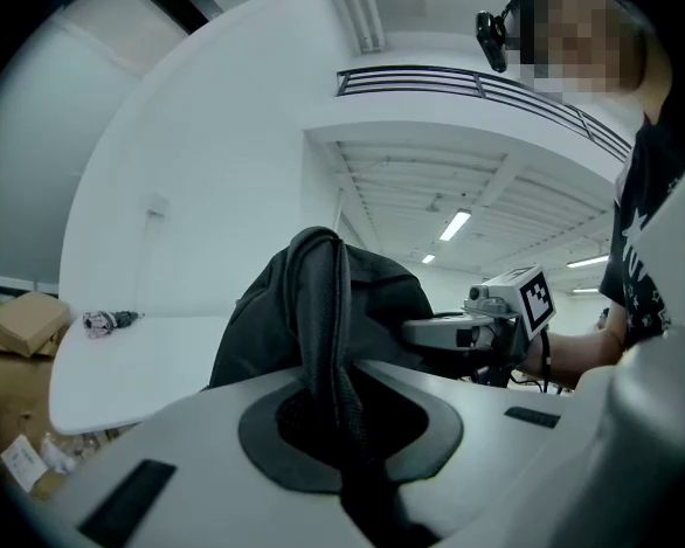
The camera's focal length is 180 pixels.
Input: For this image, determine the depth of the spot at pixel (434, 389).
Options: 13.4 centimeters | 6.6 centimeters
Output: 6.6 centimeters
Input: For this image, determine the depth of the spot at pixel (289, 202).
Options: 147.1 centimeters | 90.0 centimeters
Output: 147.1 centimeters
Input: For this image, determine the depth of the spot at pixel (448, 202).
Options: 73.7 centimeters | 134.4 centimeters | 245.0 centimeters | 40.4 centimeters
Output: 245.0 centimeters
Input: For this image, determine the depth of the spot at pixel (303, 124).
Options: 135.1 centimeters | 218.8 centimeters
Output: 135.1 centimeters
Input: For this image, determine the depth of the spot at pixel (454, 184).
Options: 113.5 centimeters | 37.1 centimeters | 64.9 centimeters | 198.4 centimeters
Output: 198.4 centimeters
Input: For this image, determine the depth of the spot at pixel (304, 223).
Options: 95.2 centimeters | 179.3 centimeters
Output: 179.3 centimeters
